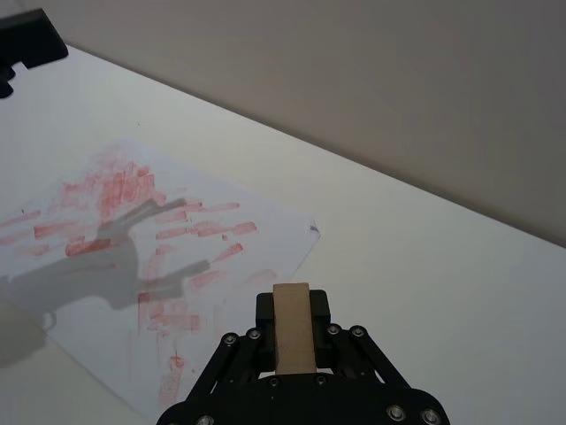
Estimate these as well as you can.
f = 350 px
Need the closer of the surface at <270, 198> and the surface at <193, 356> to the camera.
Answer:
surface at <193, 356>
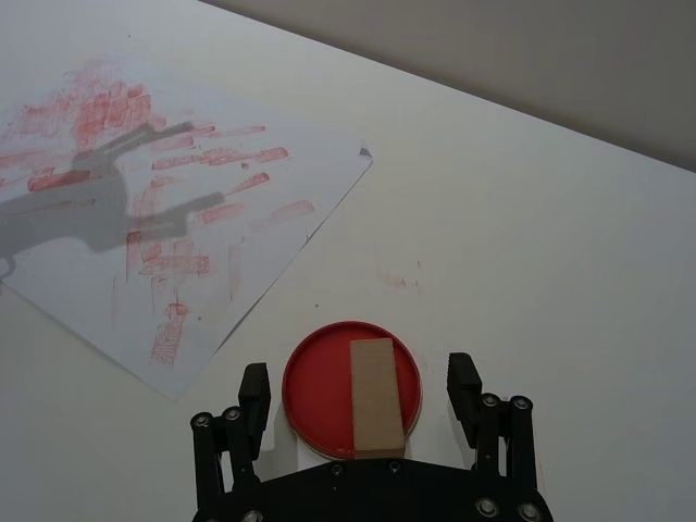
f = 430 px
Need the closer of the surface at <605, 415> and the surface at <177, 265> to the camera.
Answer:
surface at <605, 415>
